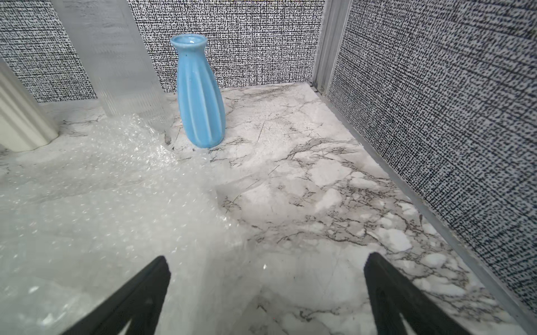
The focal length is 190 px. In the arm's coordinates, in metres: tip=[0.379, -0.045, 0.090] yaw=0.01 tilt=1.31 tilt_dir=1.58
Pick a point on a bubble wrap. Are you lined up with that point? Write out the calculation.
Bubble wrap: pixel (109, 205)
Going straight down, the gripper lands at: (261, 312)
Offset right in the image ≈ -0.170 m
Offset up in the image ≈ 0.090 m
Image right, in the arm's axes = (cos(yaw), sin(yaw)) = (cos(0.01), sin(0.01)) = (1.000, 0.010)
Image up, in the arm's axes = (-sin(yaw), cos(yaw)) = (-0.010, 1.000)
Move = offset right * image right + offset up * image up = -0.170 * (1.000, 0.010) + 0.090 * (-0.010, 1.000) = (-0.171, 0.088) m
Goal = tip + move = (0.379, -0.045) + (-0.171, 0.088) = (0.208, 0.043) m
Length of the move = sqrt((-0.171)^2 + 0.088^2) = 0.192 m
Lined up (within 0.02 m)? 0.192 >= 0.02, so no
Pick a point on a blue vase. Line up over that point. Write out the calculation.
Blue vase: pixel (202, 113)
Going straight down, the gripper lands at: (261, 312)
Offset right in the image ≈ -0.074 m
Offset up in the image ≈ 0.175 m
Image right, in the arm's axes = (cos(yaw), sin(yaw)) = (cos(0.01), sin(0.01)) = (1.000, 0.010)
Image up, in the arm's axes = (-sin(yaw), cos(yaw)) = (-0.010, 1.000)
Move = offset right * image right + offset up * image up = -0.074 * (1.000, 0.010) + 0.175 * (-0.010, 1.000) = (-0.076, 0.174) m
Goal = tip + move = (0.379, -0.045) + (-0.076, 0.174) = (0.303, 0.129) m
Length of the move = sqrt((-0.076)^2 + 0.174^2) = 0.190 m
Lined up already (within 0.02 m)? 0.190 >= 0.02, so no
